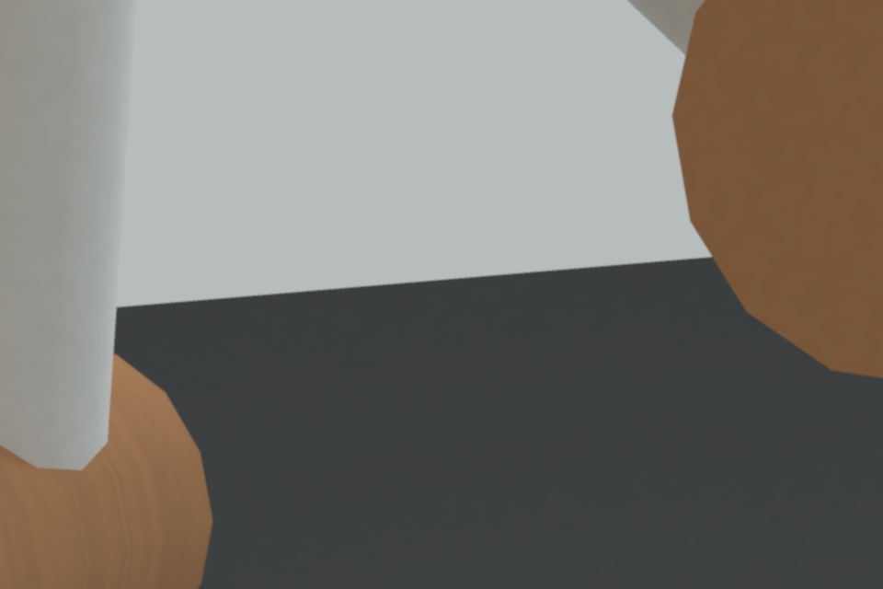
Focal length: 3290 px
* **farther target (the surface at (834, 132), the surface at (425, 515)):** The surface at (425, 515).
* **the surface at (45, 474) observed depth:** 0.82 m.
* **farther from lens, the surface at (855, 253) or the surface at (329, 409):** The surface at (329, 409).
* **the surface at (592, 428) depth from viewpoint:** 4.82 m.
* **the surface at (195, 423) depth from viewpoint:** 4.80 m.
